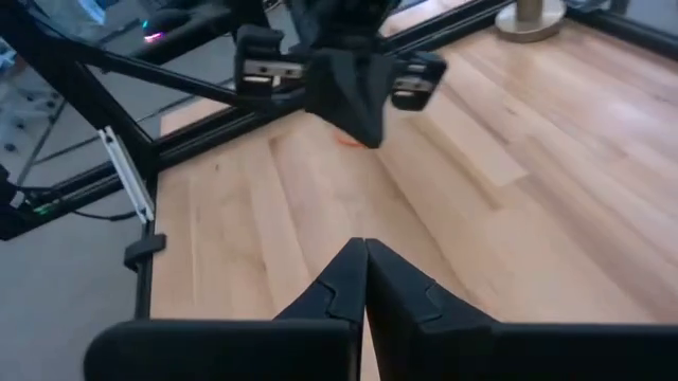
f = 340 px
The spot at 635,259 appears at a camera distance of 30.1 centimeters.
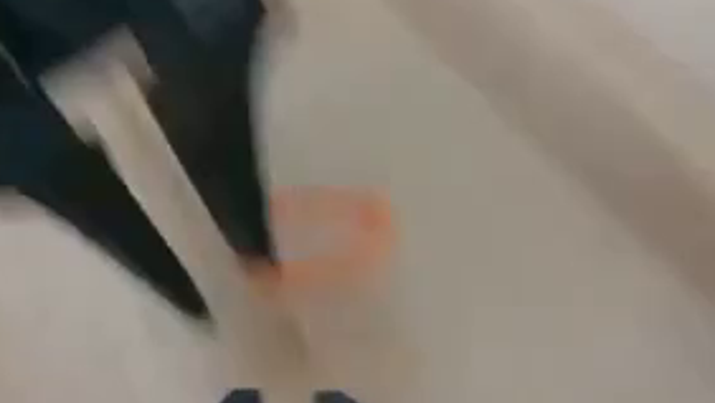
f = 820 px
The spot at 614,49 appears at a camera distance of 33.3 centimeters.
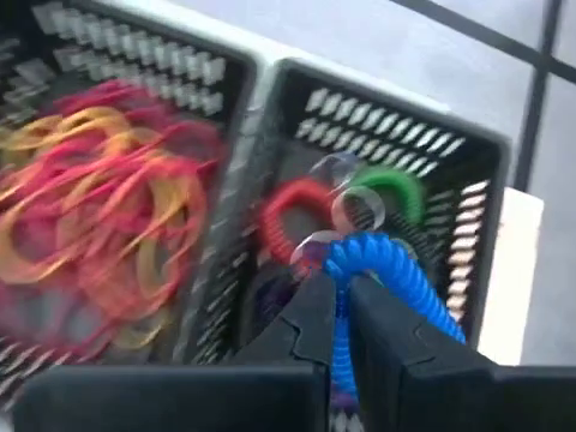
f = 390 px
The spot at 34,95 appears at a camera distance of 18.8 centimeters.
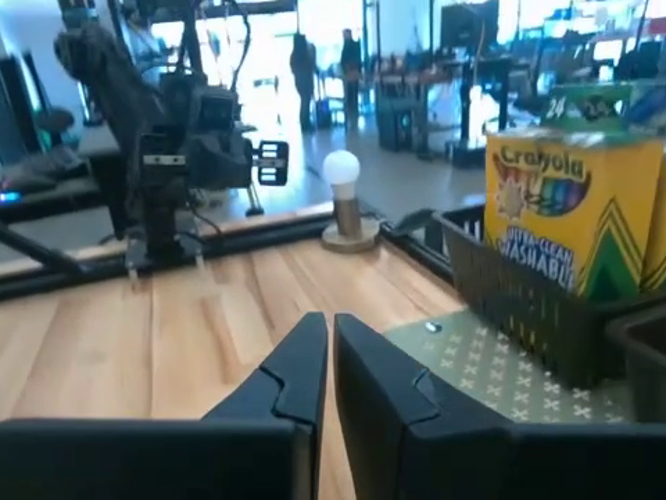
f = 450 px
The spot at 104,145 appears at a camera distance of 109.5 centimeters.
